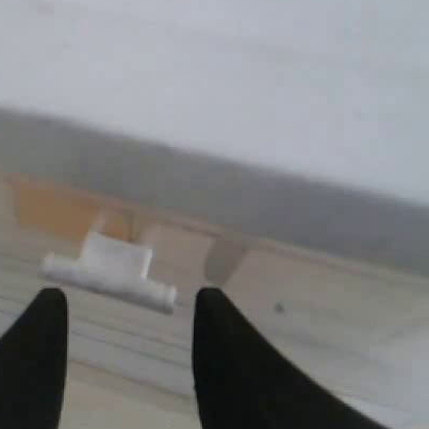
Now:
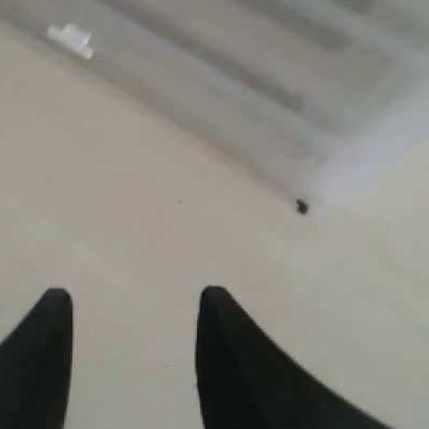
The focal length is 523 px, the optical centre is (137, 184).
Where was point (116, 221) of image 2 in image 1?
out of view
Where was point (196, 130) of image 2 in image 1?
hidden
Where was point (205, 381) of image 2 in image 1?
on the gripper
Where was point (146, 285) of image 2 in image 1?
out of view
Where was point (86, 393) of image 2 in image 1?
out of view
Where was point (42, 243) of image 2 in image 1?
out of view
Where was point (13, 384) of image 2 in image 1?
on the gripper
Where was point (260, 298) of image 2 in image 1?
out of view
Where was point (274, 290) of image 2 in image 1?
out of view
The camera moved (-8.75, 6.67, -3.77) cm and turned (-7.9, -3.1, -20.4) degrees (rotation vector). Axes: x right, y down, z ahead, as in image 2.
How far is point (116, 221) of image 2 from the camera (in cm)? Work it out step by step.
In image 1: out of view, so can't triangulate
Depth ≈ 30.3 cm
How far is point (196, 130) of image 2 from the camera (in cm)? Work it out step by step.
In image 1: hidden, so can't triangulate
Depth ≈ 32.4 cm
